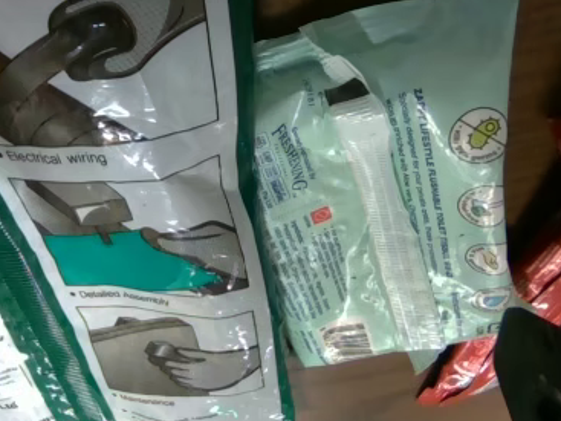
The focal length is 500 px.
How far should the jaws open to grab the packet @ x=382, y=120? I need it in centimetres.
5.6 cm.
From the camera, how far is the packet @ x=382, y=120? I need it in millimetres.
112 mm.
